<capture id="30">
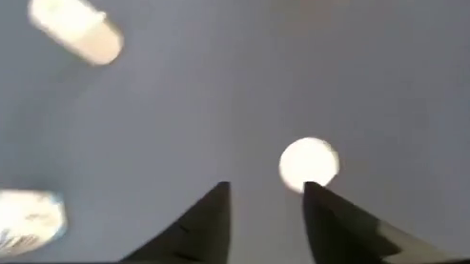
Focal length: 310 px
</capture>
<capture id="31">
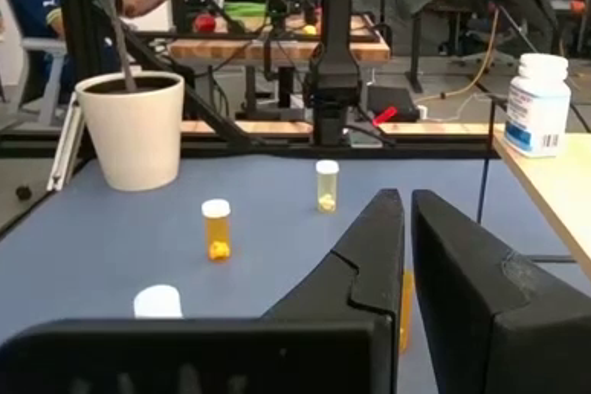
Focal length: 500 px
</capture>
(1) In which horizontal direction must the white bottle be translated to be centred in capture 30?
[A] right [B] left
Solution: A
